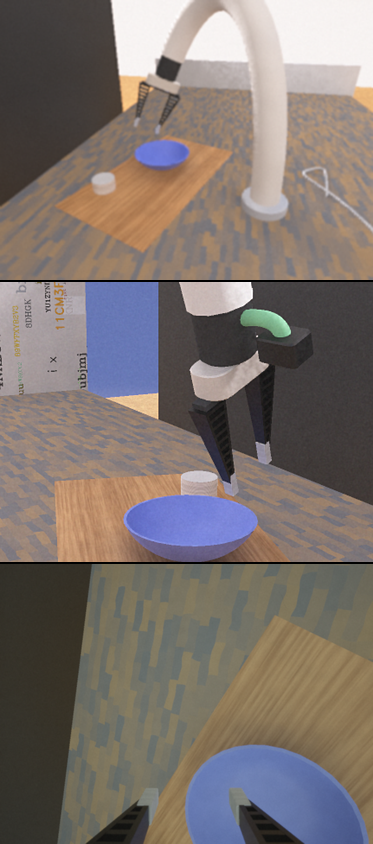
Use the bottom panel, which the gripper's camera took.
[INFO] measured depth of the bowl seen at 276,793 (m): 0.198
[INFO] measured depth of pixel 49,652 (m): 0.486
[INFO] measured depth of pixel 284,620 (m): 0.187
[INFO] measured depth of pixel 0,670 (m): 0.413
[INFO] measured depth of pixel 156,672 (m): 0.244
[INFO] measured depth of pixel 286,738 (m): 0.195
